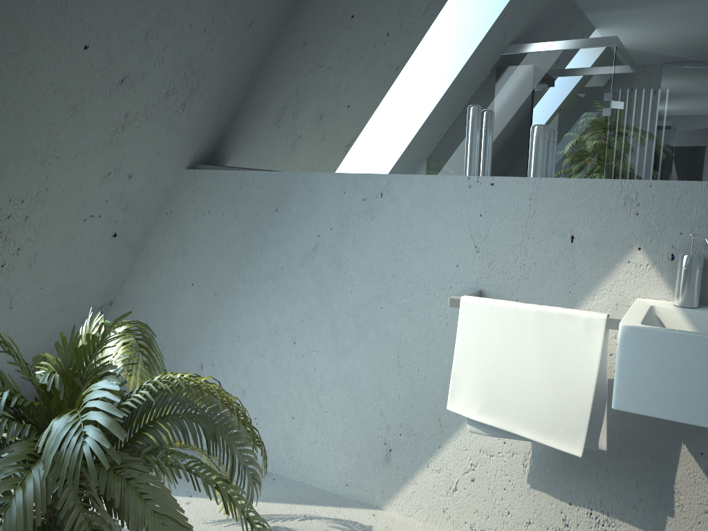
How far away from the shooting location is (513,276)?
192 centimetres

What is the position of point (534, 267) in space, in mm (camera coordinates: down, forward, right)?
(5, 1889, 557)

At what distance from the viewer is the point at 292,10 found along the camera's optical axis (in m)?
2.37

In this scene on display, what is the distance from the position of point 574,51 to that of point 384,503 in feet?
5.50

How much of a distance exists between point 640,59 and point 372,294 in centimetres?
112

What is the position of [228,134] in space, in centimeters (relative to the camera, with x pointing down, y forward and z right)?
(-56, 260, -53)

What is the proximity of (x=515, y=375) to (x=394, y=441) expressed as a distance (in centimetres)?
65

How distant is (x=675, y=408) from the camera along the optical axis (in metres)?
1.36

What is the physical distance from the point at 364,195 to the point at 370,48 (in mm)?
541

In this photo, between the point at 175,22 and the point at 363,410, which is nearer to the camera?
the point at 175,22

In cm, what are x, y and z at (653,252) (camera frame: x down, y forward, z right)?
(-4, 172, 84)

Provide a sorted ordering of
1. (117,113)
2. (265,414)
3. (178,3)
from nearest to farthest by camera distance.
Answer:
(178,3) < (117,113) < (265,414)

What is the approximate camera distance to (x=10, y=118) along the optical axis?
1.84 meters

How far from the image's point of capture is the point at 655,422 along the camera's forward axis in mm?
1761

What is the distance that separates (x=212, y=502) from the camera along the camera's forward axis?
2.28m

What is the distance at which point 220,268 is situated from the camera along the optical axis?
8.35ft

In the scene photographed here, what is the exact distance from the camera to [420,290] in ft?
6.87

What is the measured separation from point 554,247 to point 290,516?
1.32 metres

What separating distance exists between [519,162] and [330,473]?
1356mm

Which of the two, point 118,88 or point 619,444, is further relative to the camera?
point 118,88

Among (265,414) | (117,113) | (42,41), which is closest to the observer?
(42,41)

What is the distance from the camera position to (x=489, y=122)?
2.03 metres

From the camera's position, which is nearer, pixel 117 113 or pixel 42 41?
pixel 42 41
